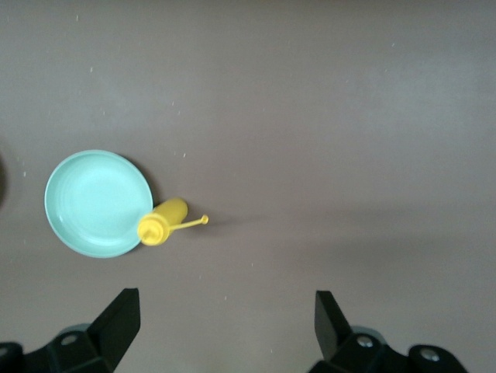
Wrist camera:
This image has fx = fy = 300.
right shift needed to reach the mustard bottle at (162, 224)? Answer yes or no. no
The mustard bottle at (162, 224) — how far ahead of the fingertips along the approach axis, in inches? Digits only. 10.4
